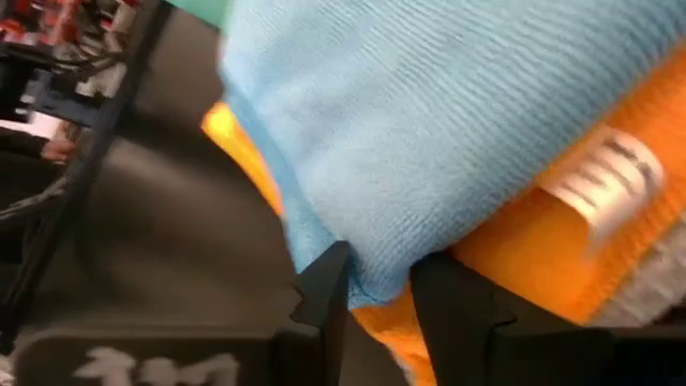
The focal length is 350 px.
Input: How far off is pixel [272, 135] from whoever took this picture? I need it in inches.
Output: 5.6 in
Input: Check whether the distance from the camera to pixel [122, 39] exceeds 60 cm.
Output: nope
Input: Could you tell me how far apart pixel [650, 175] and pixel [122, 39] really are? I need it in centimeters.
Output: 58.1 cm
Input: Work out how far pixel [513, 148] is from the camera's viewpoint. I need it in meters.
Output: 0.075 m
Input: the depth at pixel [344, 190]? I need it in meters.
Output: 0.104 m
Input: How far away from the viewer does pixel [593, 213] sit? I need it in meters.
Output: 0.070 m
